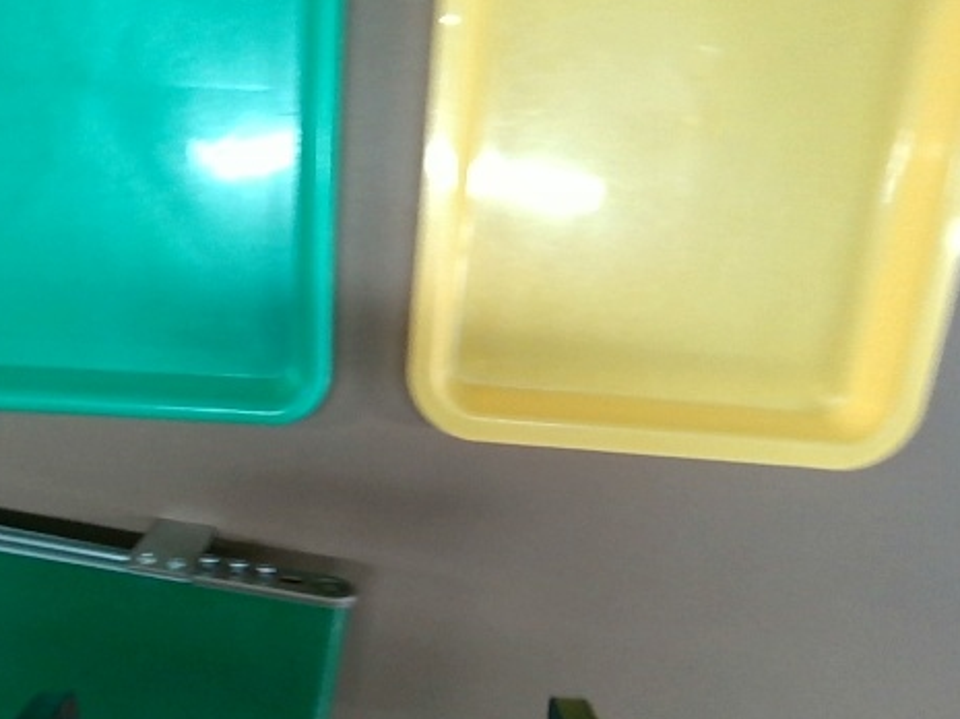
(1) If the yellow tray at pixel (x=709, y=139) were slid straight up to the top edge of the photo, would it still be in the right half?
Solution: Yes.
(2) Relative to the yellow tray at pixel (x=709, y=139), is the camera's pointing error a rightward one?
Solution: No.
